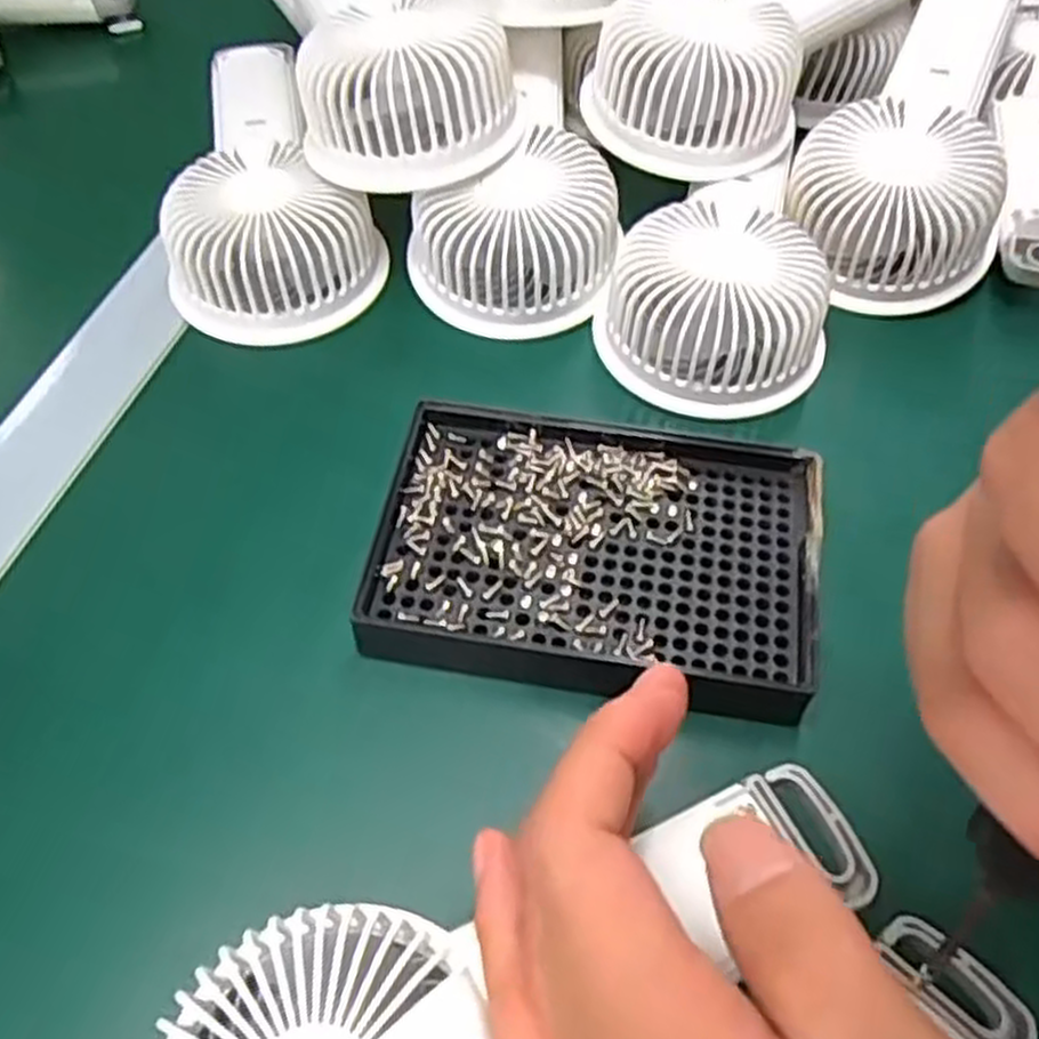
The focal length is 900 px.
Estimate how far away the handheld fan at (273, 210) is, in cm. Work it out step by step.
Endpoints: (269, 43), (269, 347)
Real size ≈ 13.2 cm
Apparent size = 347 - 43 = 304 px
Distance from the camera = focal length * real size / apparent size = 900 * 13.2 / 304 = 39.1 cm
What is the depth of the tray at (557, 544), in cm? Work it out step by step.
Endpoints: (377, 526), (817, 597)
Real size ≈ 14.4 cm
Apparent size = sqrt((817 - 377)^2 + (597 - 526)^2) = 446 px
Distance from the camera = focal length * real size / apparent size = 900 * 14.4 / 446 = 29.1 cm
